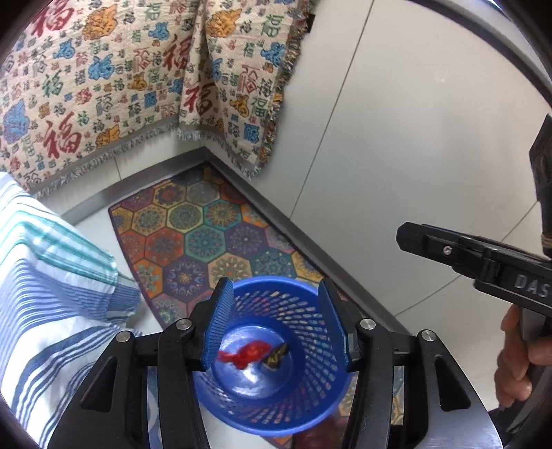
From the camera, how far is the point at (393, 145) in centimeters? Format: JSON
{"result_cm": 31.9}
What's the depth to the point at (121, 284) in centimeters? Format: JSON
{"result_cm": 27.7}
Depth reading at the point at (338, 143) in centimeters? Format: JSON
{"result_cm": 39.5}
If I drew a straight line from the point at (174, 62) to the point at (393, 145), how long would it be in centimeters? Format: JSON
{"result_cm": 59.0}
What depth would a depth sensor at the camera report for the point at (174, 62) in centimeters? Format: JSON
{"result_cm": 41.2}
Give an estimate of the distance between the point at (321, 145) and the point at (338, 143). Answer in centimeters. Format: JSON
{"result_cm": 4.3}
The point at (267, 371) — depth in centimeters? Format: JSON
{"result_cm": 39.8}
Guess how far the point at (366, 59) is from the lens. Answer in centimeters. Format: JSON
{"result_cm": 26.0}
